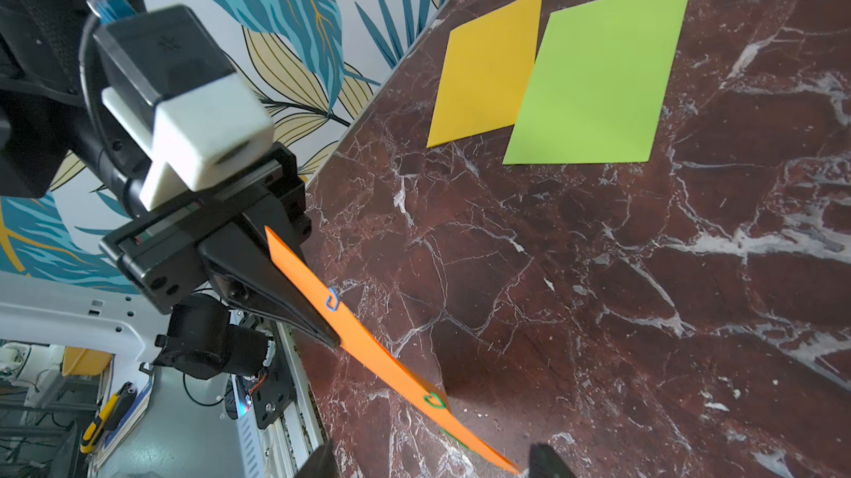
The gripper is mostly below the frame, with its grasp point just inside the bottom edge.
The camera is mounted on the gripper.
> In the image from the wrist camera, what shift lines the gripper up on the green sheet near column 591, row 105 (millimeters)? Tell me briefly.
Just 170 mm right and 63 mm up.
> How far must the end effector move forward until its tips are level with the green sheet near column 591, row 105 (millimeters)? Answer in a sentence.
I'd say 343 mm.
